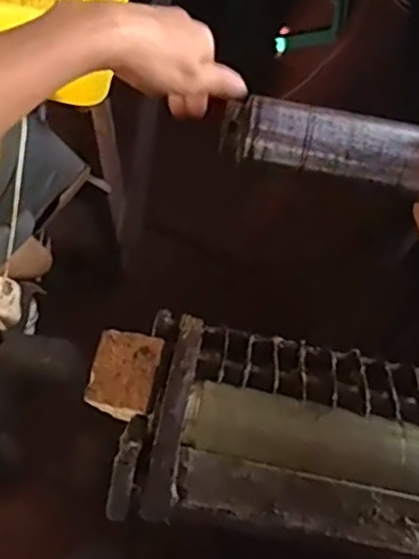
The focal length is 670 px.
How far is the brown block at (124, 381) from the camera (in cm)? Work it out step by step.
Opposite edges: (136, 333), (114, 419)
Actual size ≈ 4.9 cm
Apparent size = sqrt((136 - 114)^2 + (419 - 333)^2) = 89 px
Depth = focal length * actual size / apparent size = 670 * 4.9 / 89 = 36.9 cm
